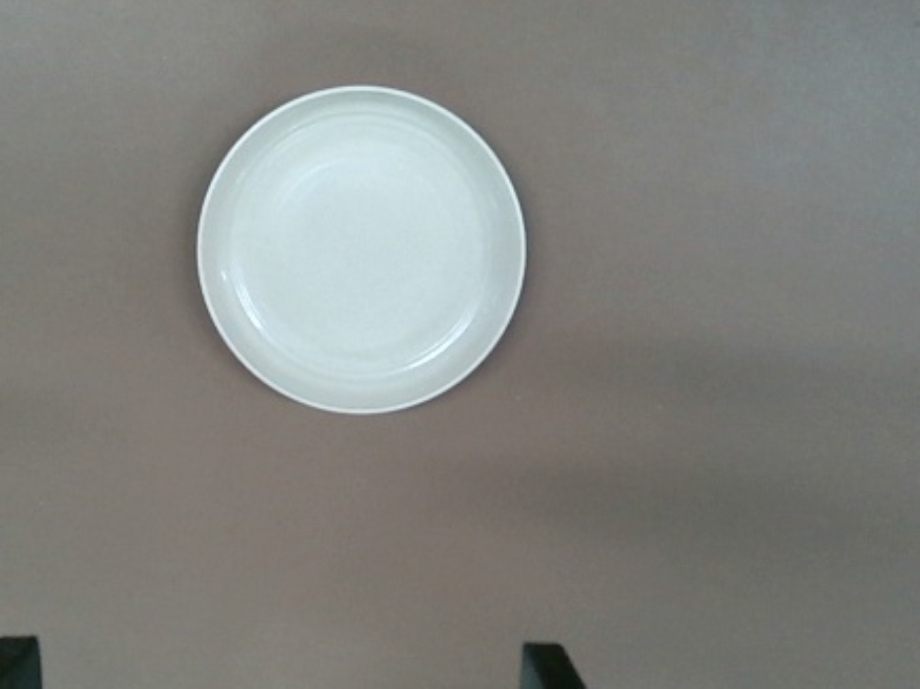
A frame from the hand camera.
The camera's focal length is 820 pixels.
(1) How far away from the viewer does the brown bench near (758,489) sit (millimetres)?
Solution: It's about 547 millimetres away.
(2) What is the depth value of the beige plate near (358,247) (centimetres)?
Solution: The camera is 51.2 centimetres from the beige plate near (358,247).
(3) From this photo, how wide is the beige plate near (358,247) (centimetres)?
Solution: Just about 20.1 centimetres.
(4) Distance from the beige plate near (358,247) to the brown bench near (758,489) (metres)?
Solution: Around 0.316 metres, point to point.
